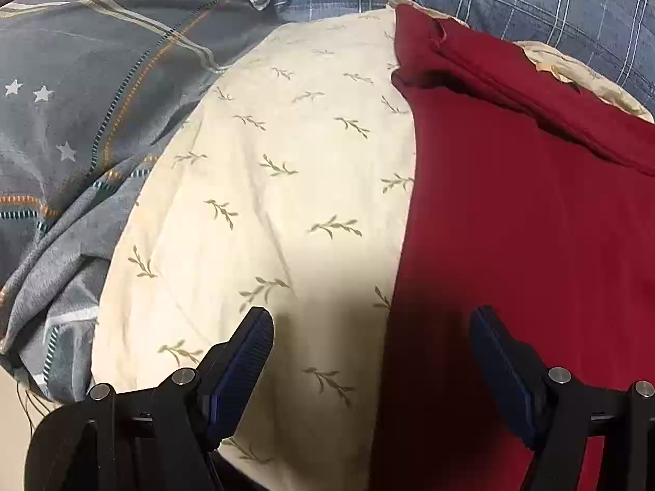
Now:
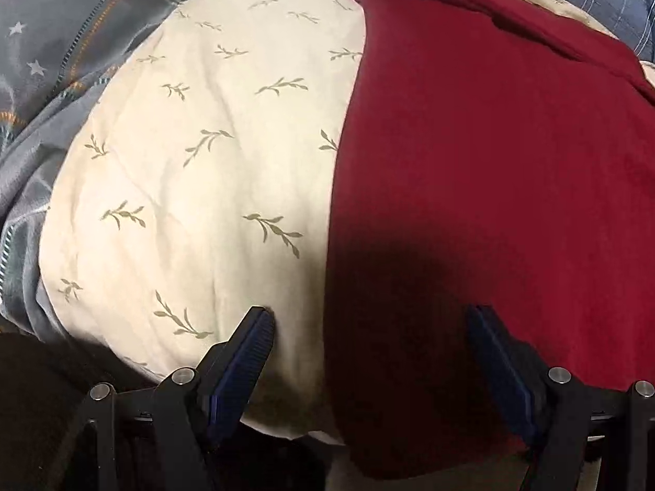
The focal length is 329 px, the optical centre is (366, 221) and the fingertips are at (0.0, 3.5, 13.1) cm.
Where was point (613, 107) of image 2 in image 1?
[644, 215]
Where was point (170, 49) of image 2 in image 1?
[211, 146]
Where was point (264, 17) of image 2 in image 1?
[310, 112]
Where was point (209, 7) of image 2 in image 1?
[251, 87]
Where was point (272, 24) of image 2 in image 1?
[319, 123]
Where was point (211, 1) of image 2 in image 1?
[253, 80]
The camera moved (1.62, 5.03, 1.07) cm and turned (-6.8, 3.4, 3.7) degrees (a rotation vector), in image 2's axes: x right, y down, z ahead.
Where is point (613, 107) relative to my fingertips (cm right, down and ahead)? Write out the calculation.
In image 1: (644, 215)
Lens distortion: too large to triangulate
Depth ≈ 19.9 cm
Right of the camera ≈ 20.2 cm
Down from the camera ≈ -9.3 cm
From the fingertips = (right, down, depth) - fingertips = (20.2, -9.3, 19.9) - (0.0, 3.5, 13.1) = (20.2, -12.8, 6.8) cm
Would the fingertips close on that exact spot? no
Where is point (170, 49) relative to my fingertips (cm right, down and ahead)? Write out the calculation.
In image 1: (211, 146)
Lens distortion: too large to triangulate
Depth ≈ 16.4 cm
Right of the camera ≈ -12.8 cm
Down from the camera ≈ -11.2 cm
From the fingertips = (right, down, depth) - fingertips = (-12.8, -11.2, 16.4) - (0.0, 3.5, 13.1) = (-12.8, -14.7, 3.3) cm
Would the fingertips close on that exact spot? no
